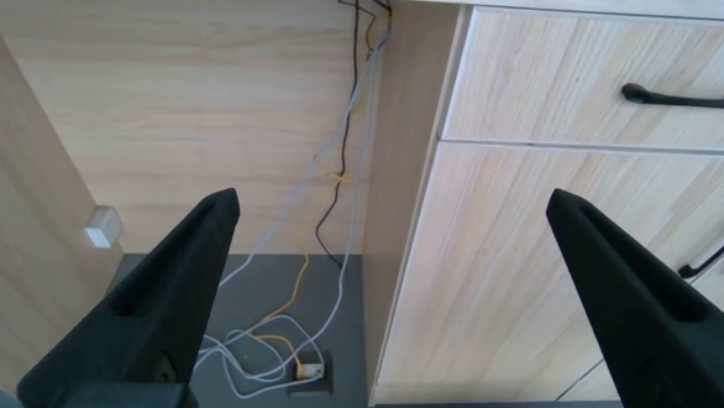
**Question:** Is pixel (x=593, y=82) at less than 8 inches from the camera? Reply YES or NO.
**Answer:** NO.

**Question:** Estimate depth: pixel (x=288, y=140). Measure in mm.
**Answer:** 1011 millimetres.

